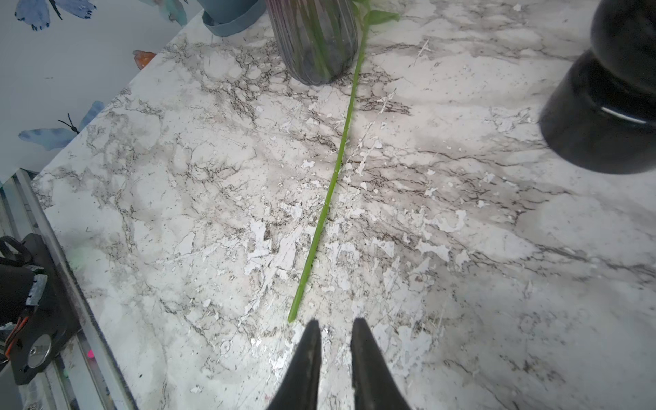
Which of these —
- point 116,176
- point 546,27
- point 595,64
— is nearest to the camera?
point 595,64

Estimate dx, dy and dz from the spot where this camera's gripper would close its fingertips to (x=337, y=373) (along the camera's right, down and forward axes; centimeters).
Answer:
(0.6, 7.5, 8.6)

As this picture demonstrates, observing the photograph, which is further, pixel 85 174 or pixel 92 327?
pixel 85 174

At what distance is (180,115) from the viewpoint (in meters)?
0.374

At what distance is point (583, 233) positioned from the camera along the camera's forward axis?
0.571 feet

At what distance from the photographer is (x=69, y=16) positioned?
41.7 centimetres

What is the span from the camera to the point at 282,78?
1.118ft

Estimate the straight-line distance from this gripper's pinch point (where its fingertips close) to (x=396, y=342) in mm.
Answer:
110

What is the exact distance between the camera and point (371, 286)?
19.9cm

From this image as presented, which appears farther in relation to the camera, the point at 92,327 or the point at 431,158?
the point at 92,327

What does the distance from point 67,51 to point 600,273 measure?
80.0 cm

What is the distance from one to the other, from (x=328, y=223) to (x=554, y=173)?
7.91 inches

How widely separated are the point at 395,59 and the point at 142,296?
40.1 cm

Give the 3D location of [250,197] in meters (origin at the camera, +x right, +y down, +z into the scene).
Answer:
(-0.093, -0.006, 0.271)

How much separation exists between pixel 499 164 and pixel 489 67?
118 mm

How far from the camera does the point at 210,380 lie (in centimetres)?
20.5

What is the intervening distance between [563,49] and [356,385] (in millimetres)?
352

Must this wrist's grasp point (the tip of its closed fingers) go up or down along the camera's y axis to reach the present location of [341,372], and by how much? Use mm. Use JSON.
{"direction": "down", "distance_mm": 74}

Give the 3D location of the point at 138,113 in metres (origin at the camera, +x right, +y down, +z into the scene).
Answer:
(-0.343, -0.150, 0.411)

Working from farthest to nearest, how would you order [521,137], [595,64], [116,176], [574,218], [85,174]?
[85,174], [116,176], [521,137], [574,218], [595,64]

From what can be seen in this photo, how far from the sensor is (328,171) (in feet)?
0.840

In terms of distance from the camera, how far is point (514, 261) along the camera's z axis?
179 mm

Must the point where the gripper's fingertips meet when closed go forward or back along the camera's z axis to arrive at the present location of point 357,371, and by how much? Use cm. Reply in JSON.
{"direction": "back", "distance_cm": 2.0}

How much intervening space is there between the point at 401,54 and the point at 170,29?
557mm

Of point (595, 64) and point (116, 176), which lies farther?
point (116, 176)

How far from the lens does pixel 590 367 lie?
5.77 inches

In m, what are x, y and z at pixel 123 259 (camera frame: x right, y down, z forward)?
(-0.258, 0.065, 0.287)
